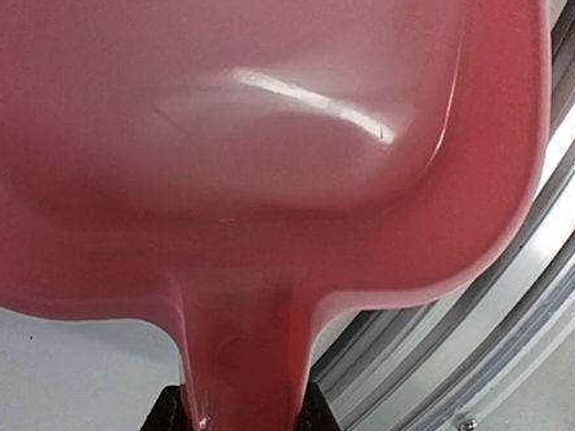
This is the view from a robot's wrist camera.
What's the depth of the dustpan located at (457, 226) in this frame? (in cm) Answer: 9.2
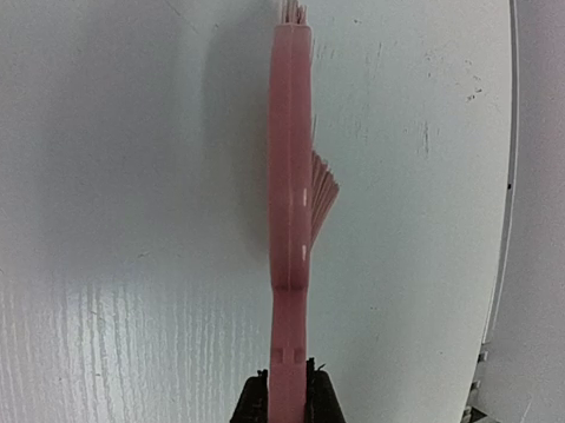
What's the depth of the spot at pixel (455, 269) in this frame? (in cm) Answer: 26.1
